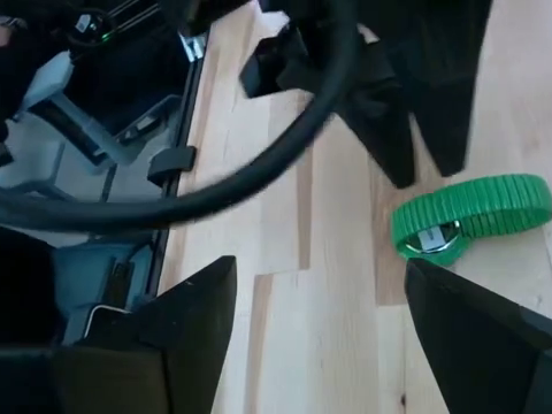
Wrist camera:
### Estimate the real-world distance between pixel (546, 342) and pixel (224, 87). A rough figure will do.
A straight line from pixel (546, 342) to pixel (224, 87) would be 15in long.

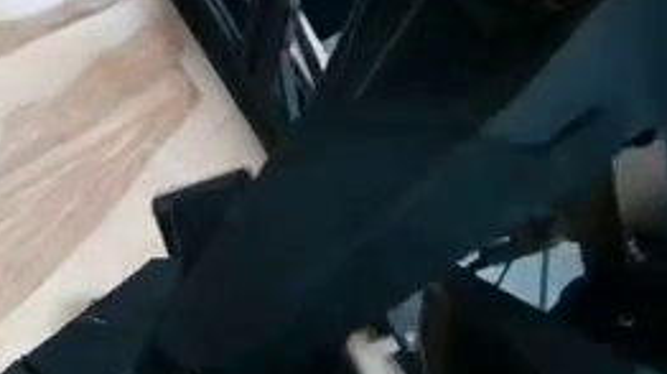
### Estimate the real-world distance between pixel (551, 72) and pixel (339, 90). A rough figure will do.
A straight line from pixel (551, 72) to pixel (339, 90) would be 1in long.

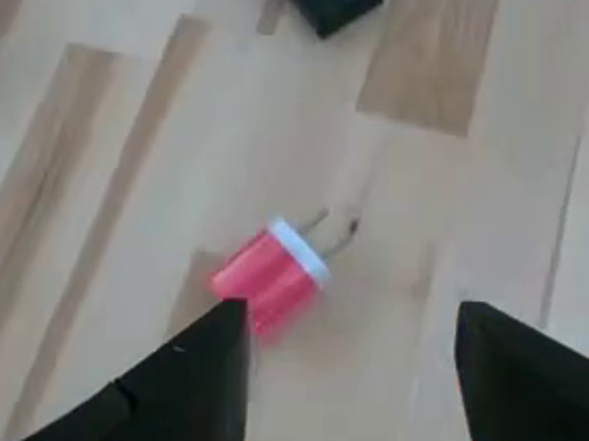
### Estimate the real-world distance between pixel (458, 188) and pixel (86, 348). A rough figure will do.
A straight line from pixel (458, 188) to pixel (86, 348) would be 6in long.

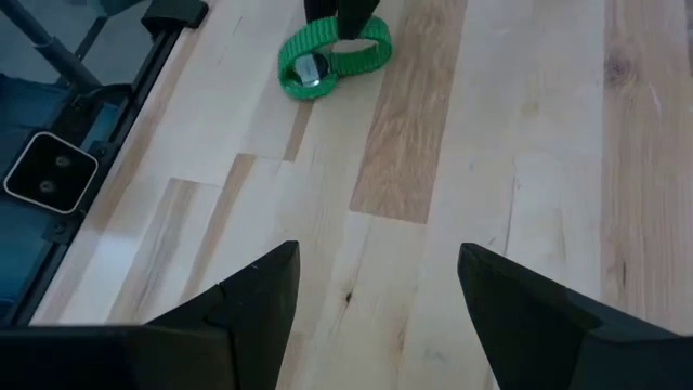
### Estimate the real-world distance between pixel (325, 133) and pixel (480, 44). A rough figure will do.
A straight line from pixel (325, 133) to pixel (480, 44) would be 5in long.

